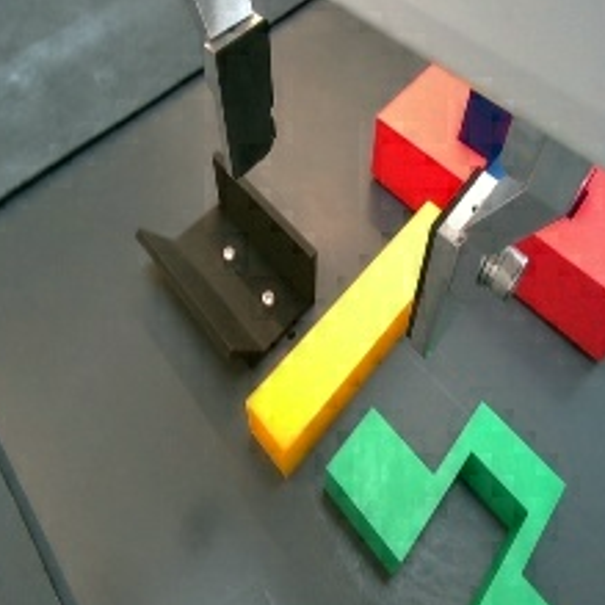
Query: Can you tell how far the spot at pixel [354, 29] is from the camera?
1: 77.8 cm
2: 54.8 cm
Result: 2: 54.8 cm
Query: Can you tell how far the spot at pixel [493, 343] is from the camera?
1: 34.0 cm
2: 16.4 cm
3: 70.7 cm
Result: 1: 34.0 cm
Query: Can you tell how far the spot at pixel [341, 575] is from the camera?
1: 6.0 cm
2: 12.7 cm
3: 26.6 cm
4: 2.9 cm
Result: 3: 26.6 cm
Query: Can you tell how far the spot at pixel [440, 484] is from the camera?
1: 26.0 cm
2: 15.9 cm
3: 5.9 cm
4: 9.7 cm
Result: 1: 26.0 cm
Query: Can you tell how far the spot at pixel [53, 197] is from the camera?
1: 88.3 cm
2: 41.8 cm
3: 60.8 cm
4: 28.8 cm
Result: 2: 41.8 cm
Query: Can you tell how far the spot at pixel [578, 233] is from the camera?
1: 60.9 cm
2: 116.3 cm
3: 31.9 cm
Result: 3: 31.9 cm
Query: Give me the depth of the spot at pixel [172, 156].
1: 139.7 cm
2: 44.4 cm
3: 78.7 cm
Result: 2: 44.4 cm
